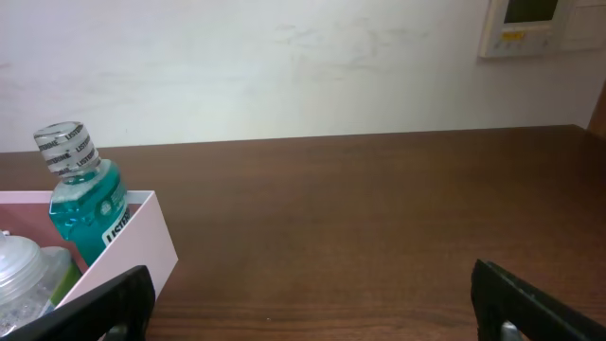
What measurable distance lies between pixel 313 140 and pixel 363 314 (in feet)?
1.267

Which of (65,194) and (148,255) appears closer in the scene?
(65,194)

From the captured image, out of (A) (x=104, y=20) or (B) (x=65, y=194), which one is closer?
(B) (x=65, y=194)

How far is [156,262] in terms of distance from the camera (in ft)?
0.978

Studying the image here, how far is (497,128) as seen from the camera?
2.002 feet

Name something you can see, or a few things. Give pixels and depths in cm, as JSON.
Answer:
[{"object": "wall thermostat", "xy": [525, 27], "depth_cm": 49.8}, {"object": "mouthwash bottle", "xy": [86, 203], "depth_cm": 22.1}]

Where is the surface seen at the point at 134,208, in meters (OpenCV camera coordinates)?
(-0.164, 0.039, 0.303)

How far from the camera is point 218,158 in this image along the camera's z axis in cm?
56.1

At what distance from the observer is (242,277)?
31.8 centimetres

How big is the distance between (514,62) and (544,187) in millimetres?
247

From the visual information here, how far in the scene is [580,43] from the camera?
516 millimetres

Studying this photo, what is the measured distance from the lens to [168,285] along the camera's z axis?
31.3 centimetres

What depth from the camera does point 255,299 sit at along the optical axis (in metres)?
0.293

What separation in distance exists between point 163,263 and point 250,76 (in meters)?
0.370

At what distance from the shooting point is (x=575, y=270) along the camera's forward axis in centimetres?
30.2

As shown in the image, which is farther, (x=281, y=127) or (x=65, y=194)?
(x=281, y=127)

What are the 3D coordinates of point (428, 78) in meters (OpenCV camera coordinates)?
(0.235, -0.167, 0.560)

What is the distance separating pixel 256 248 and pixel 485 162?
1.296 ft
